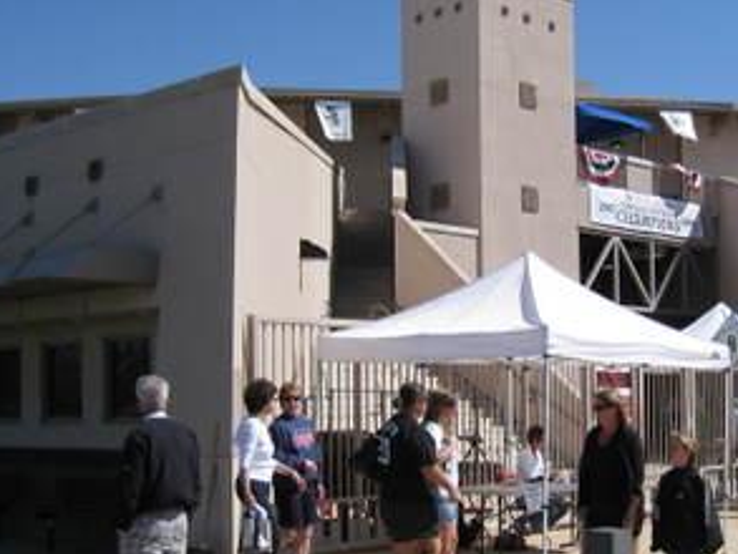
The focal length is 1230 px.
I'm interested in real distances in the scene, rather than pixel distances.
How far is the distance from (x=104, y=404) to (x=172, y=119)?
329 centimetres

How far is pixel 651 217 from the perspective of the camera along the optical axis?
28958mm

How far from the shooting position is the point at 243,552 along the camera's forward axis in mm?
10017

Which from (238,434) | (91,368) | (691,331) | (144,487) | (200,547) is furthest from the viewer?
(691,331)

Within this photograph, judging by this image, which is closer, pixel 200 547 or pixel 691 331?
pixel 200 547

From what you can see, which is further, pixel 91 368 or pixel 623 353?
pixel 91 368

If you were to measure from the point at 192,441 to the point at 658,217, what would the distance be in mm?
22857

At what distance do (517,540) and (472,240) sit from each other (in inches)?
433

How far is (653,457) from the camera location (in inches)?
764

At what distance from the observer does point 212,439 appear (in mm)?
12366

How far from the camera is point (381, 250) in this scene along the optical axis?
22.7 meters

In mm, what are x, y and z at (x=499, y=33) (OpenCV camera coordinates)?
(2648, -4893, 24857)

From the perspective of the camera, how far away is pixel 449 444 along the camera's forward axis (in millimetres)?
9989

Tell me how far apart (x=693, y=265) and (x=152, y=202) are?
20689 millimetres

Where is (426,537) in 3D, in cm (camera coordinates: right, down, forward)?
(43, 192, 906)

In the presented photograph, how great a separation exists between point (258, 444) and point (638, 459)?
3.30 metres

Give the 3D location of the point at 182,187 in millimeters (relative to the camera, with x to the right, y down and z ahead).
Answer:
(-1902, -922, 13221)

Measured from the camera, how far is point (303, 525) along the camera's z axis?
10692mm

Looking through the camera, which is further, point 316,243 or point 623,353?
point 316,243

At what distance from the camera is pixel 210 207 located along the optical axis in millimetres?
12797

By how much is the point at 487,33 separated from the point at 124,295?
1304 centimetres

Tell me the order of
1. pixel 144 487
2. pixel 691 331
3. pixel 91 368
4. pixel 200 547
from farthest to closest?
pixel 691 331
pixel 91 368
pixel 200 547
pixel 144 487

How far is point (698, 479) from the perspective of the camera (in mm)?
8128
